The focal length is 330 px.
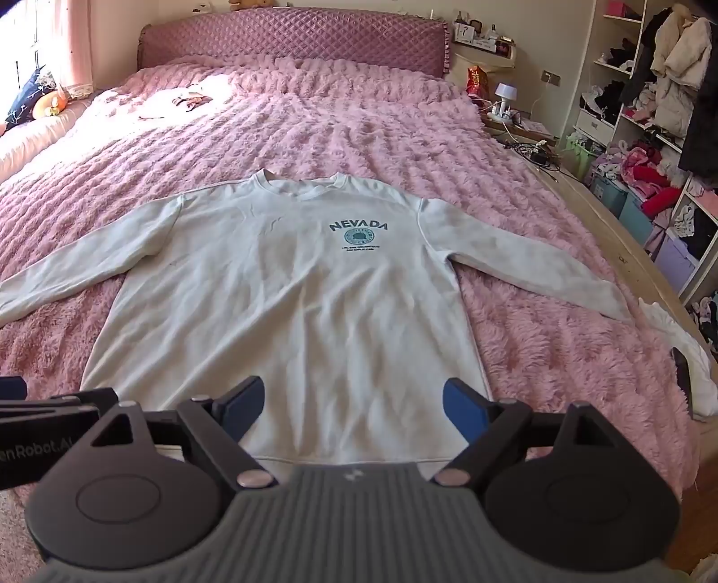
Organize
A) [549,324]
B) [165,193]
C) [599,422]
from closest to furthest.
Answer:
1. [599,422]
2. [549,324]
3. [165,193]

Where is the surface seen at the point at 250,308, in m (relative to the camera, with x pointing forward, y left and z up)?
(0.407, 0.132, -0.008)

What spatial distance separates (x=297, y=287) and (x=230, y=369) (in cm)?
14.4

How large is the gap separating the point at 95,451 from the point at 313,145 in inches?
36.26

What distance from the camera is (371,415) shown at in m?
0.324

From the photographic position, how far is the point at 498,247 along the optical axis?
0.544 m

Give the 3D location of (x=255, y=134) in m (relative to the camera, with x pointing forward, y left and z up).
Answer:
(0.901, 0.306, 0.509)

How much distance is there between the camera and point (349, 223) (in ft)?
1.854

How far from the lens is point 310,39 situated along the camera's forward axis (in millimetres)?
1562

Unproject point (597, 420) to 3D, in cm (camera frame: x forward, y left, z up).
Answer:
(6.9, -6.5, -3.2)

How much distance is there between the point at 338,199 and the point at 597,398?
54.2 cm

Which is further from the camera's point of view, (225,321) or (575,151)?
(575,151)

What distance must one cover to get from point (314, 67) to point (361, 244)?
63.39 inches

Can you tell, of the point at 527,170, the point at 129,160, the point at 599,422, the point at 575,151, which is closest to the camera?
the point at 599,422

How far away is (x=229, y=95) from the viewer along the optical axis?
136.0cm

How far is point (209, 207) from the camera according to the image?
57.2 centimetres

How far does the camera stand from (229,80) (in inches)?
54.66

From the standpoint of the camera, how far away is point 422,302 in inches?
17.38

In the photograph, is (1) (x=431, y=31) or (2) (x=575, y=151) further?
(2) (x=575, y=151)

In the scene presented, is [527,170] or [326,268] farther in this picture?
[527,170]

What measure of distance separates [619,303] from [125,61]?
2.652 meters

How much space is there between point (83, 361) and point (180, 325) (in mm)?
147

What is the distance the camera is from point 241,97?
1.350 meters
